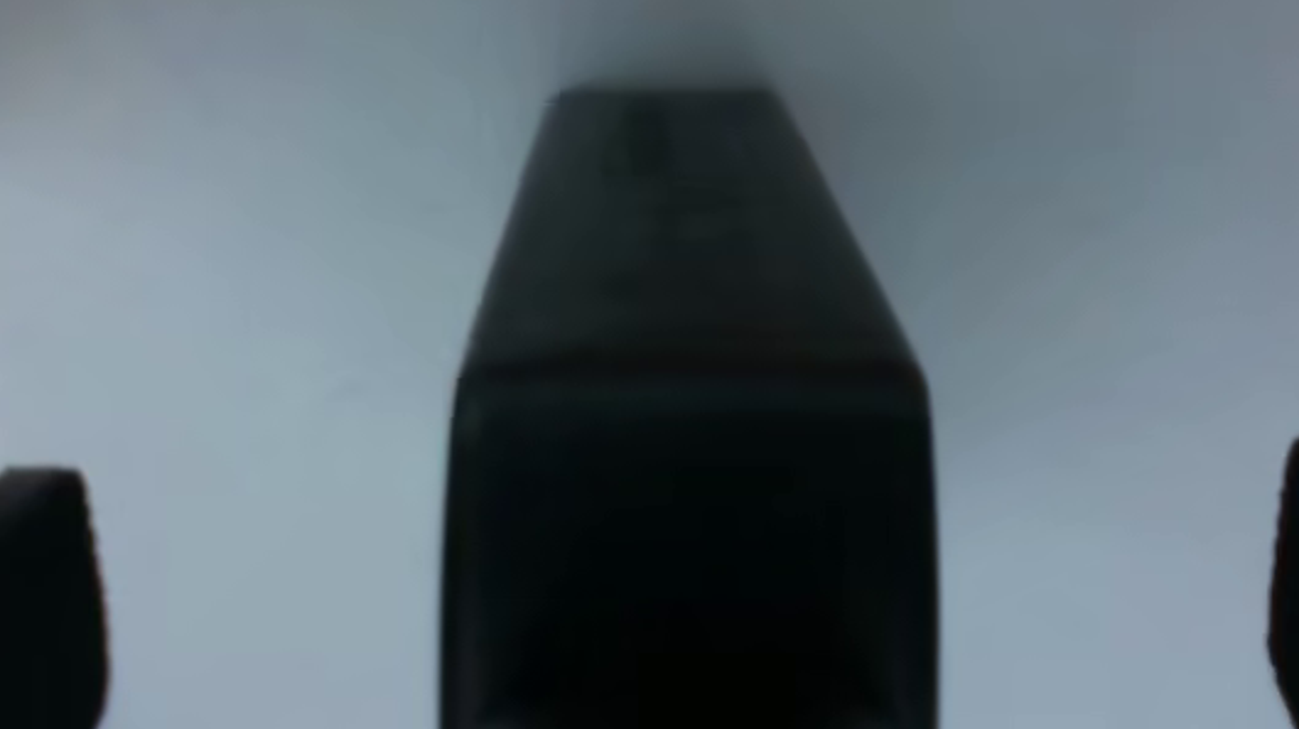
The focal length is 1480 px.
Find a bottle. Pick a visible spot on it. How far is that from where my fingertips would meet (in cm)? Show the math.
Where the fingertips would meet: pixel (697, 534), depth ~ 12.0 cm
Bottle: pixel (676, 364), depth ~ 10.2 cm
Forward = object depth - fingertip depth = 10.2 - 12.0 = -1.8 cm
Right of the fingertips ~ -0.2 cm
Down from the fingertips ~ -1.6 cm
Total distance = sqrt(forward**2 + right**2 + down**2) = sqrt((-1.8)**2 + (-0.2)**2 + (-1.6)**2) = 2.4 cm
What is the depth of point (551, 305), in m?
0.111
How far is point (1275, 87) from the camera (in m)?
0.216
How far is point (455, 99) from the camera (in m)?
0.206
